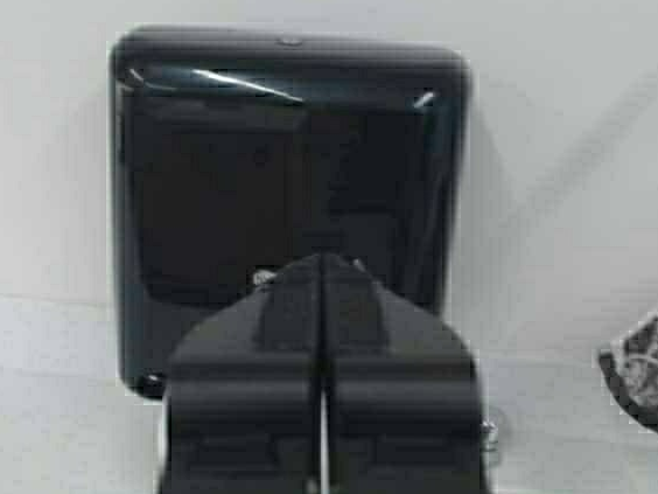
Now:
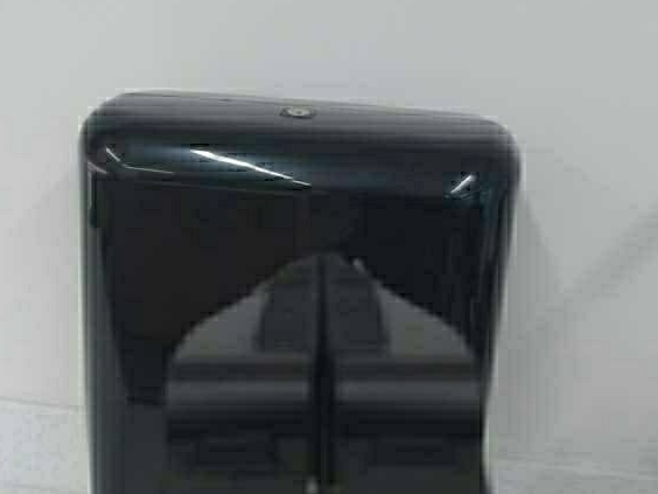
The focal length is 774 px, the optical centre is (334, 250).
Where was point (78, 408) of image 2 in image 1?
[106, 305]
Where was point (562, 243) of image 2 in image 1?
[515, 160]
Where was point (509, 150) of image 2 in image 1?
[462, 73]
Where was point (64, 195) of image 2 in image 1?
[88, 117]
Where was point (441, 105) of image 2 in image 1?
[412, 39]
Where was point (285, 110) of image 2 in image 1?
[278, 38]
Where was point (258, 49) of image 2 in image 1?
out of view
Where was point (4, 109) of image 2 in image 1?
[36, 41]
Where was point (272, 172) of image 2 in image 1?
[265, 88]
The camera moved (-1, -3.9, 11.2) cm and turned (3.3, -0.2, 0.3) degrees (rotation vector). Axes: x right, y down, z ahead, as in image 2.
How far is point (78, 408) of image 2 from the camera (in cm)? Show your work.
Match in image 1: (106, 305)
Lens distortion: small
Without the rotation = (106, 305) rotated by (-3.3, 0.2, -0.3) degrees = (108, 351)
Shift in y = 351 - 408 = -57 px
Pixels from centre = 351 - 250 = 101 px
Depth = (focal length * move down - pixels from centre * move ahead) / shift = (774 * (-3.9) - 101 * 11.2) / (-57) = (-3018.6 - 1131.2) / (-57) = -4149.8 / (-57) = 72.8 cm
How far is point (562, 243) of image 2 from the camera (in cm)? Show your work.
Match in image 1: (515, 160)
Lens distortion: small
Without the rotation = (515, 160) rotated by (-3.3, 0.2, -0.3) degrees = (517, 204)
Shift in x = 517 - 562 = -45 px
Pixels from centre = 517 - 334 = 183 px
Depth = (focal length * move right - pixels from centre * move ahead) / shift = (774 * (-1) - 183 * 11.2) / (-45) = (-774 - 2049.6) / (-45) = -2823.6 / (-45) = 62.7 cm
